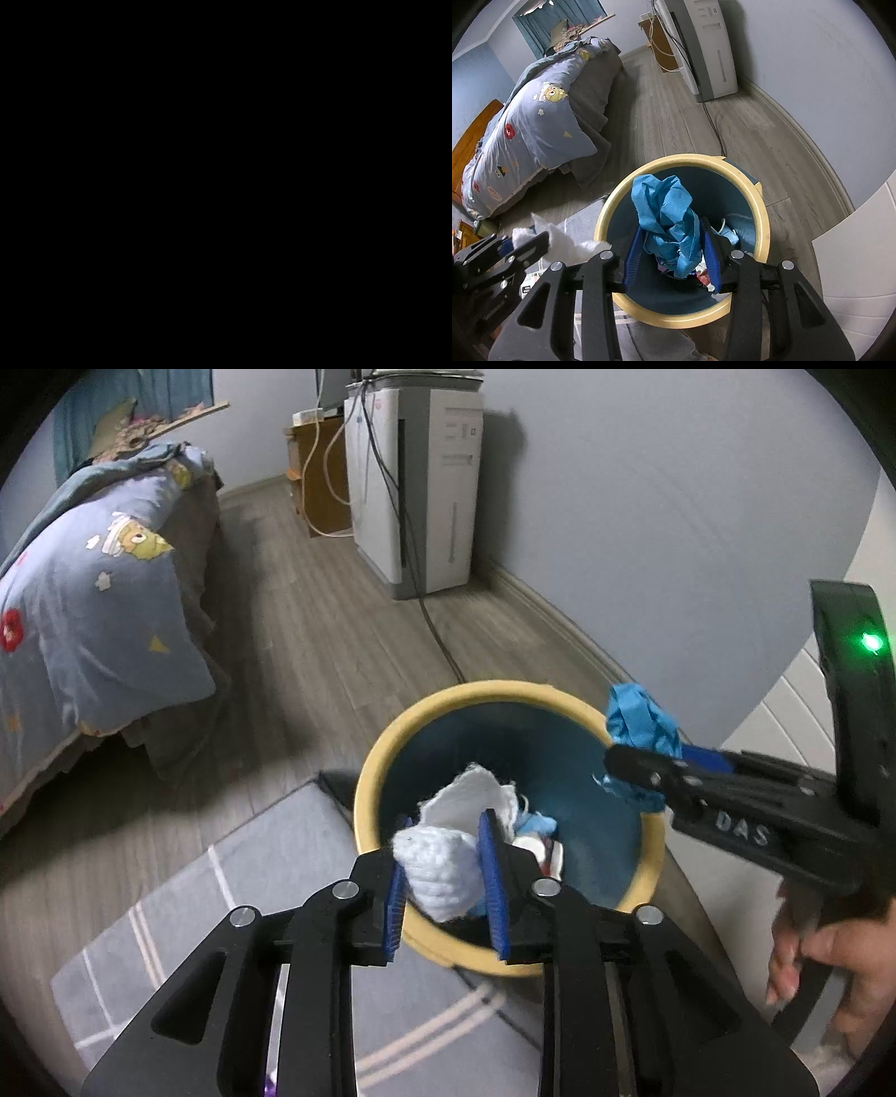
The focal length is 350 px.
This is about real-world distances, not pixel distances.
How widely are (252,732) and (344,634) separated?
32.2cm

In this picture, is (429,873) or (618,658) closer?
(429,873)

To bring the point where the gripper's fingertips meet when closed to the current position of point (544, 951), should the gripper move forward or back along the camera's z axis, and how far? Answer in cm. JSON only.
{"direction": "back", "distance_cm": 6.7}

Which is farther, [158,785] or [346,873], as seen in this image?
[158,785]

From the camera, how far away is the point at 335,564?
986mm

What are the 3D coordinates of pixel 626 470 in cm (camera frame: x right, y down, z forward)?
(30.5, -46.2, 39.9)

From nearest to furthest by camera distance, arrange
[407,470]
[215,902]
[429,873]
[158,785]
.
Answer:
[429,873]
[215,902]
[158,785]
[407,470]

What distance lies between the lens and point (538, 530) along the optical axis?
667 mm

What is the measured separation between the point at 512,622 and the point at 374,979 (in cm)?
80.5

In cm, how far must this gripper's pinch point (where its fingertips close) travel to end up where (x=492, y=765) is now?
27.9

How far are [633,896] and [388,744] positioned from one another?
0.768 feet

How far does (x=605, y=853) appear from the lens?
32.3cm

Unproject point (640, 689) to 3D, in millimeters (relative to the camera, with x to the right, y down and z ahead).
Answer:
(98, -26, 158)

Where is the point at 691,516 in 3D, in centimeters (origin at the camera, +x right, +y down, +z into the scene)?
(37.5, -34.6, 34.8)

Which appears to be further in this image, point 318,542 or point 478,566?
point 318,542

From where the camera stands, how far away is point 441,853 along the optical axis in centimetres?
9.7

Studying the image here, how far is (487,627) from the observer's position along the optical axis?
31.60 inches

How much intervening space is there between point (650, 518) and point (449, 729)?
50.3 cm

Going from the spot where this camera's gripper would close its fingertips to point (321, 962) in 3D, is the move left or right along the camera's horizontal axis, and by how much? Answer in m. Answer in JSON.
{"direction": "left", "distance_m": 0.024}

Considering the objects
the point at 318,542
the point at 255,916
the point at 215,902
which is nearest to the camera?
the point at 255,916

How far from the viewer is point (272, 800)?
0.524 metres

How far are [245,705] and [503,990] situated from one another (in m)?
0.683

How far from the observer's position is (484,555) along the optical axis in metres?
0.873

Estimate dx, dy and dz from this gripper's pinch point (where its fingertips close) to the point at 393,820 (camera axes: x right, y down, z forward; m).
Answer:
(-0.047, 0.035, 0.162)

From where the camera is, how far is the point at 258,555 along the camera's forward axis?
1.071 m

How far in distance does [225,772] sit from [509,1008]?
595 mm

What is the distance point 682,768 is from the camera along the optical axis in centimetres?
11.6
